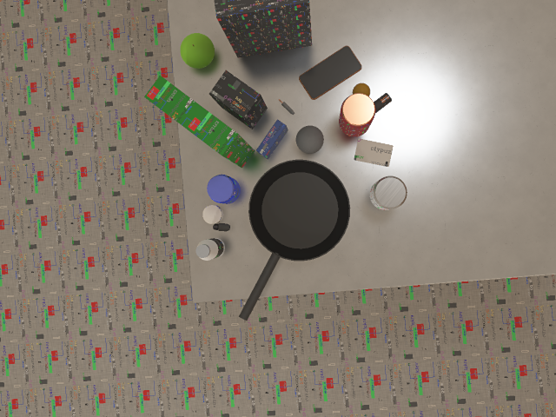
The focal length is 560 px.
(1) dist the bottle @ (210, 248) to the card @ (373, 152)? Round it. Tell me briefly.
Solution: That's roughly 0.5 m.
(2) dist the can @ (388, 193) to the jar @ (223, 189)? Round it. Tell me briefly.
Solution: That's roughly 0.4 m.
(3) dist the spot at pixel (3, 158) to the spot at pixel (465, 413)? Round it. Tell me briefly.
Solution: That's roughly 2.1 m.
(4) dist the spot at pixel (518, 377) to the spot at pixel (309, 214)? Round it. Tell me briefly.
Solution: That's roughly 1.3 m.
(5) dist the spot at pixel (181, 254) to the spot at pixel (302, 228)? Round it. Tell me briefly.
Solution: That's roughly 1.0 m.
